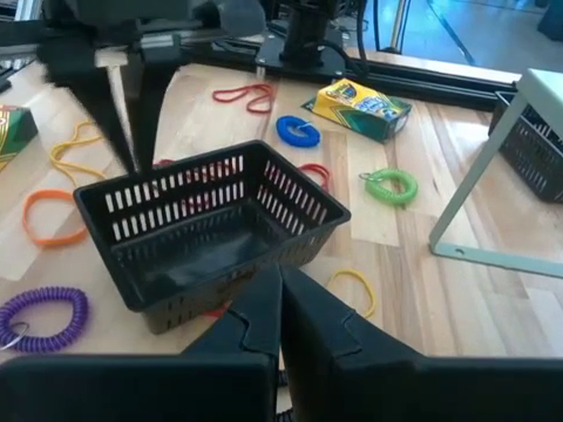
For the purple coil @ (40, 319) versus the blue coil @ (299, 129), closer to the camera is the purple coil.
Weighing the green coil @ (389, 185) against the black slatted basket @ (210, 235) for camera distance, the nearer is the black slatted basket.
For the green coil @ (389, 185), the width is 2.0 inches.
